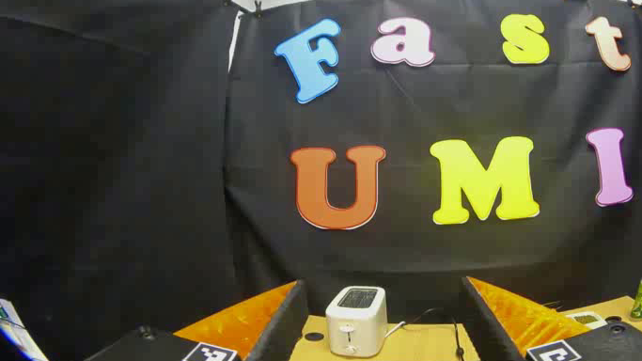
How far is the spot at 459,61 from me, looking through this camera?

913 millimeters

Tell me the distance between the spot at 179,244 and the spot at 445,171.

914 millimeters

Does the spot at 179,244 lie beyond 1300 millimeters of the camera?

No

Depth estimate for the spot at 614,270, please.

633 millimeters

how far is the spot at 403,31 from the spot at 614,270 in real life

1310 millimeters

